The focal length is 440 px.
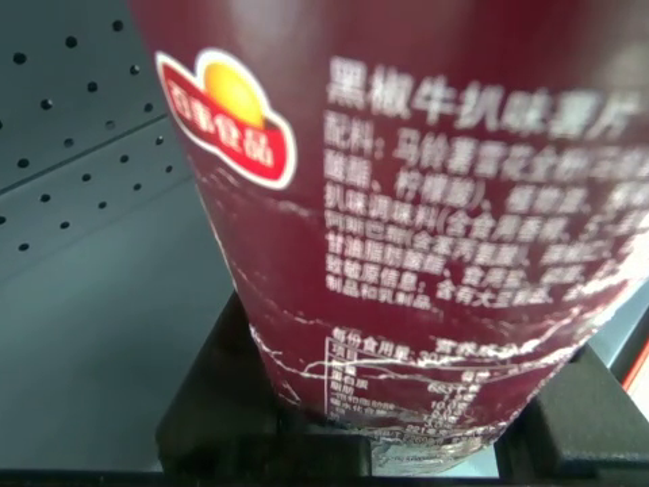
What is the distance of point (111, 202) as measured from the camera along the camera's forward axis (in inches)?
11.03

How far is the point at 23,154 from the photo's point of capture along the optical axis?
0.760 ft

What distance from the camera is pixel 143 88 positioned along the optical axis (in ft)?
0.842

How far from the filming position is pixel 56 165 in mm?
247

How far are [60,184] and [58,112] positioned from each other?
42 millimetres

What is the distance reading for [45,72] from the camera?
0.217 metres

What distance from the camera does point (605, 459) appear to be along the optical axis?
2.44 inches

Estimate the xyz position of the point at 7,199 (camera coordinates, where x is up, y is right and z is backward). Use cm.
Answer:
(2.3, -16.6, -23.8)

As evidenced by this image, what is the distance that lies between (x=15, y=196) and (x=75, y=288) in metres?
0.074

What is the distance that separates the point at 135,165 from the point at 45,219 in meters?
0.059

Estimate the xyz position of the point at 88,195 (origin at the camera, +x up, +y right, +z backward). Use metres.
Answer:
(0.028, -0.139, -0.268)

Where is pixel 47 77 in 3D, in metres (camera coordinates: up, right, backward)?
(0.080, -0.133, -0.219)

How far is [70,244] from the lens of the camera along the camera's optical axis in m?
0.277

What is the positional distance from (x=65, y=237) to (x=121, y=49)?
0.115m

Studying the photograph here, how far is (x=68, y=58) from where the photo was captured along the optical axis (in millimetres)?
221

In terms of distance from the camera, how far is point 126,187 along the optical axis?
0.283 m
